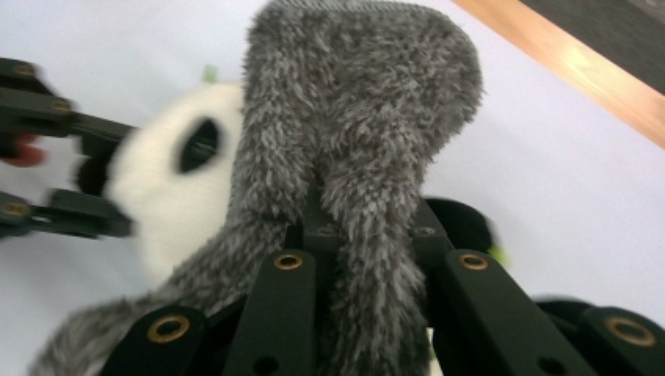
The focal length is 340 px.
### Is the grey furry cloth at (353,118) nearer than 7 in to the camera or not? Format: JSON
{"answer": true}

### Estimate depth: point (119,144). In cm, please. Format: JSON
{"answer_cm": 17.0}

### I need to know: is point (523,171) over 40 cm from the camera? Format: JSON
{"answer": false}

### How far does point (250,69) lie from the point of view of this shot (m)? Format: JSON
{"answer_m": 0.103}

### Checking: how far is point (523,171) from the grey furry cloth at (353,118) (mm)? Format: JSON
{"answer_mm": 207}

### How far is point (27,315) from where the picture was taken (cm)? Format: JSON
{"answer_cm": 21.3}

